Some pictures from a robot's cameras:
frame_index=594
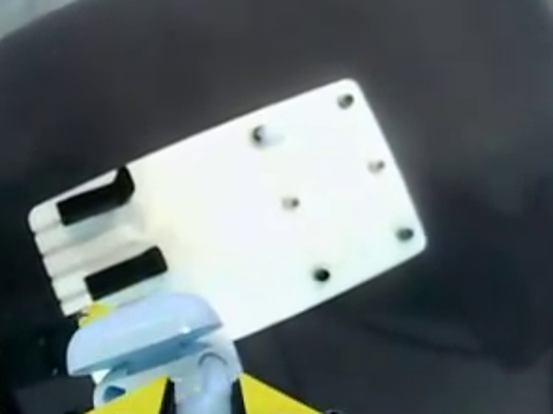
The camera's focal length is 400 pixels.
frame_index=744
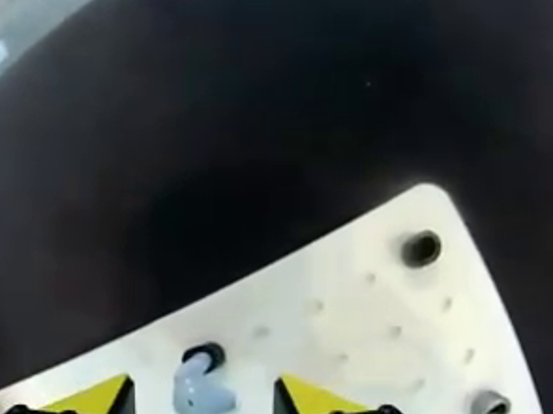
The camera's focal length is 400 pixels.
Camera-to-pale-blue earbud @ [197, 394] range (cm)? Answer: 9.5 centimetres.
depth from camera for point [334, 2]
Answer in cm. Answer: 16.2 centimetres.
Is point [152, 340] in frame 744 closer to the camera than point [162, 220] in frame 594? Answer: Yes.
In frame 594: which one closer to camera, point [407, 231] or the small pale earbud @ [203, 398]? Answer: The small pale earbud @ [203, 398].
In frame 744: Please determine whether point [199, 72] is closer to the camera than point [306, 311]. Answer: No.
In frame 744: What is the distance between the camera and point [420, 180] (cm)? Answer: 13.7 centimetres.
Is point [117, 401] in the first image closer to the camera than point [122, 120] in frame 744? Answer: Yes.
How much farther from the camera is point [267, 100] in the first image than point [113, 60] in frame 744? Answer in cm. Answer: 14.5 centimetres.
